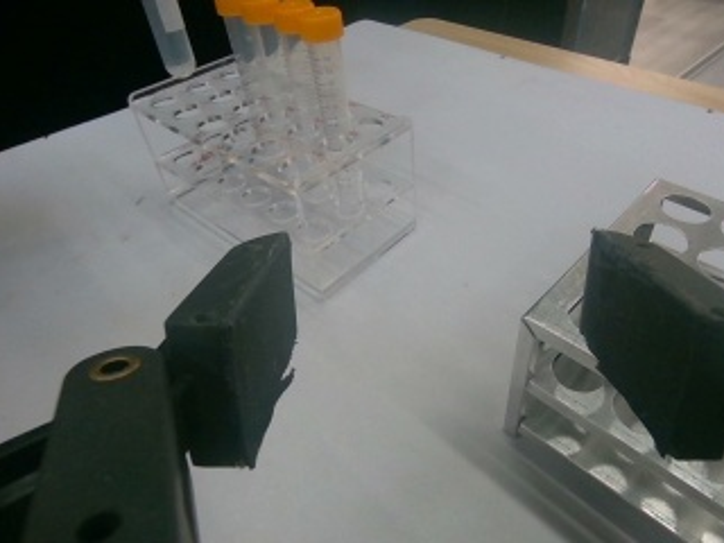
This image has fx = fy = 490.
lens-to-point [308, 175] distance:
225 mm
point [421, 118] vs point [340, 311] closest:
point [340, 311]
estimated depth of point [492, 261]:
274 mm
